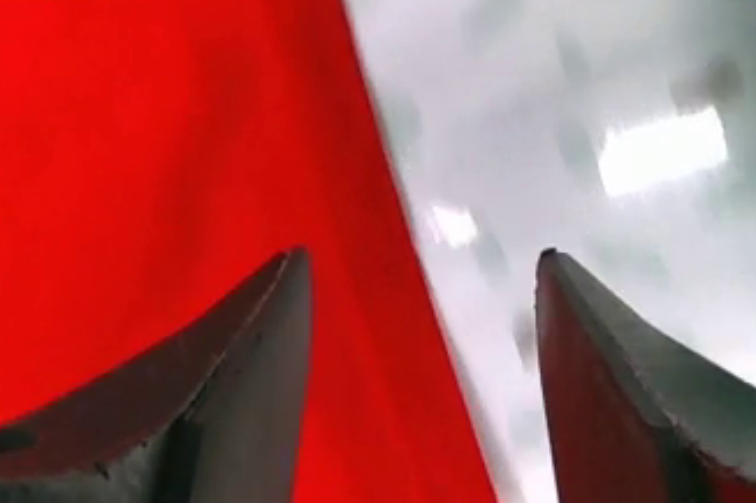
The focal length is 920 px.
Should the TCP slide left or right to align with the red cloth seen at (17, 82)? -> Left.
How far is the red cloth in front of your fingers, counting only the gripper's forward direction? -> 2.0 in.
